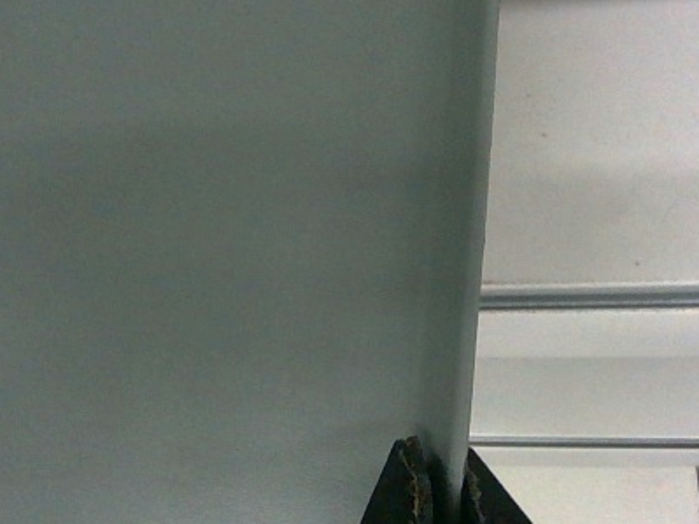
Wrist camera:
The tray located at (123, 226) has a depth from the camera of 12.7 centimeters.
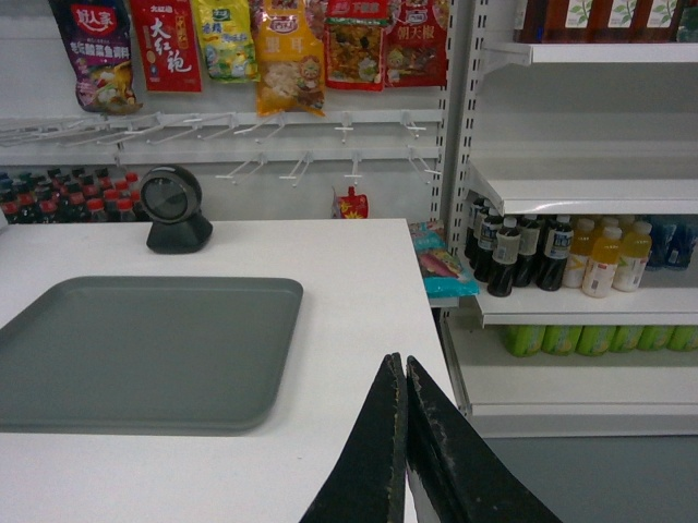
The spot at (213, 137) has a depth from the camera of 117.6 centimeters.
